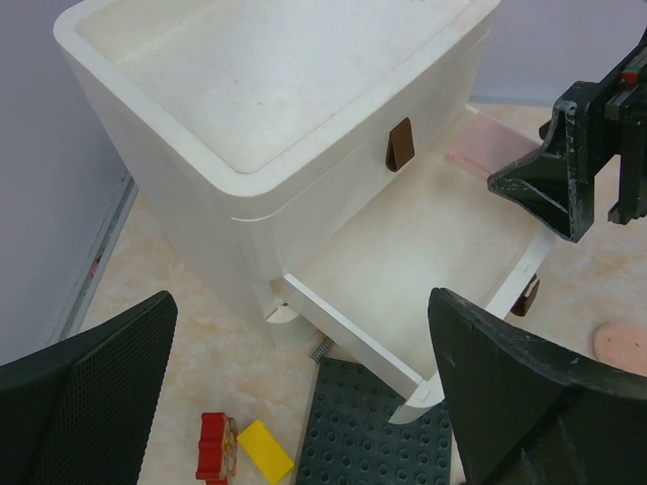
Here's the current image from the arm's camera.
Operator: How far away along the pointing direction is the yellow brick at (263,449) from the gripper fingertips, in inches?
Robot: 0.9
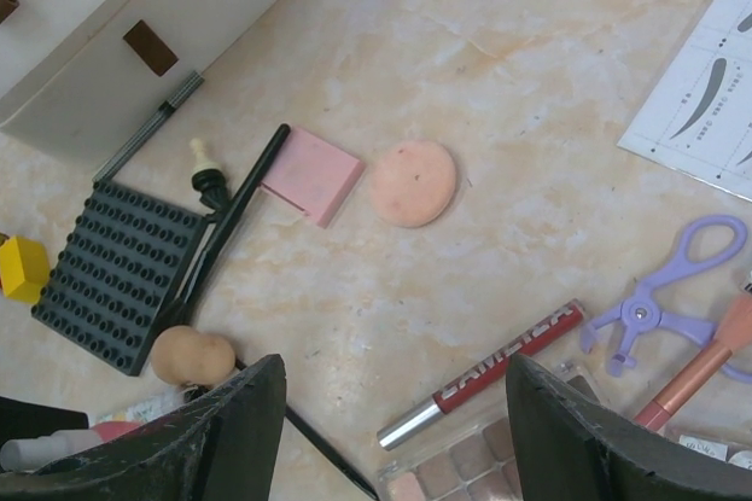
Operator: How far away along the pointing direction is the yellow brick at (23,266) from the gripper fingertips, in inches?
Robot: 8.2
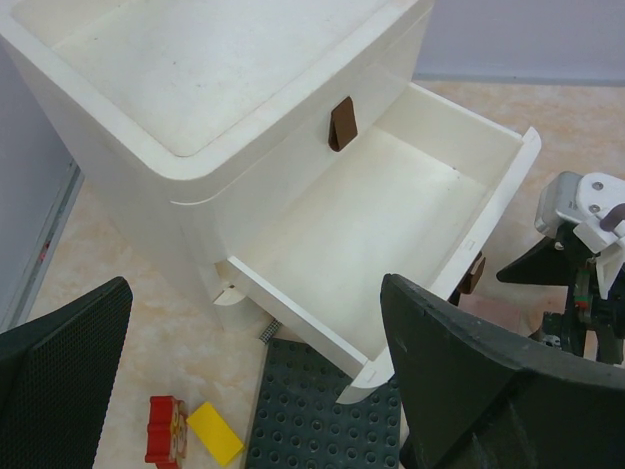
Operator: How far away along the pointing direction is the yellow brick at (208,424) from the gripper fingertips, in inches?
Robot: 1.2
